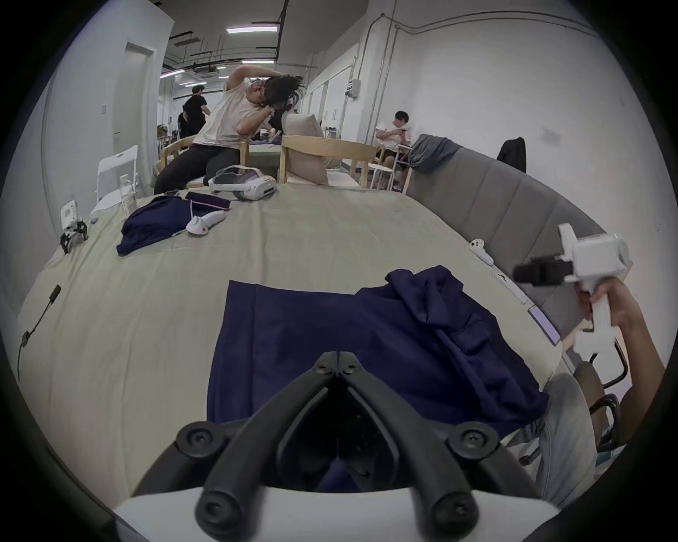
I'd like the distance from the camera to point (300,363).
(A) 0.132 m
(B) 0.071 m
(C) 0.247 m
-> (C)
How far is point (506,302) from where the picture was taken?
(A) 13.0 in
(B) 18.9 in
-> (B)
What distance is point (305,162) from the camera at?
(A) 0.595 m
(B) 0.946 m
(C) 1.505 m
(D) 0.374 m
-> (B)
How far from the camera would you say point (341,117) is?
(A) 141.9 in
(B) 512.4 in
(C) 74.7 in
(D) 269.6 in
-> (A)
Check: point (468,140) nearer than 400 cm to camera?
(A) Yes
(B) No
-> (A)
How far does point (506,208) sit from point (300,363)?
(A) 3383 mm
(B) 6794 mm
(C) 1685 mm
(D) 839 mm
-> (D)
